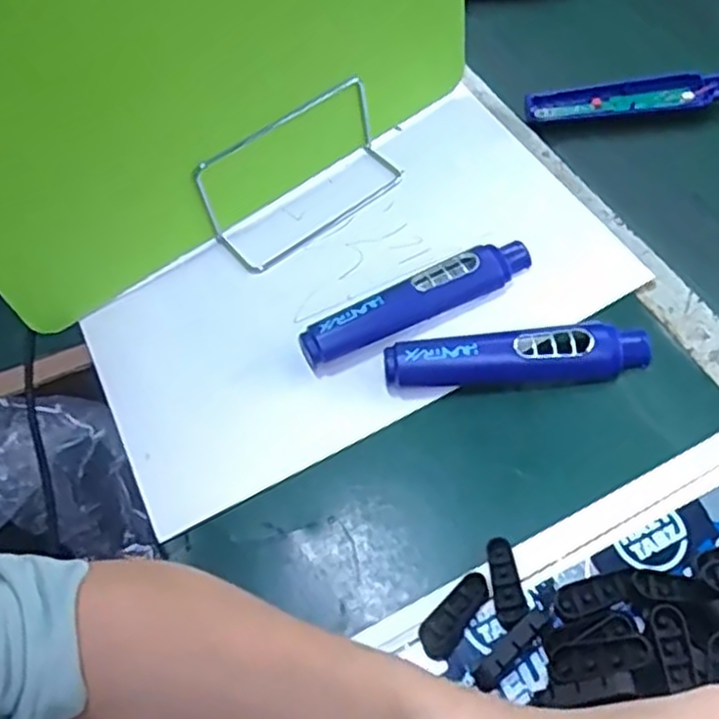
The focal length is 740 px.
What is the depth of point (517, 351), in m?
0.469
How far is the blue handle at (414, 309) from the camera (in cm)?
51.5
